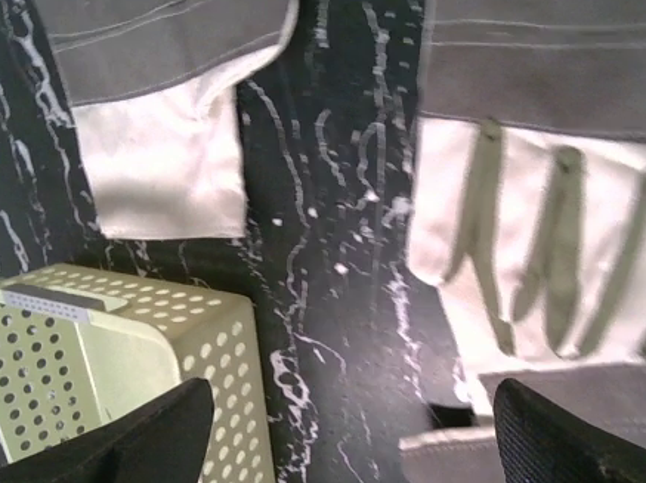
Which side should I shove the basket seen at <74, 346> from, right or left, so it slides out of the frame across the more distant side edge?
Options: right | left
left
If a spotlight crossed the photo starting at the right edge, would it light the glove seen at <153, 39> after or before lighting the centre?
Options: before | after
after
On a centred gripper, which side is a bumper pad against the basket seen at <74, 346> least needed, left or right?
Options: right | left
right
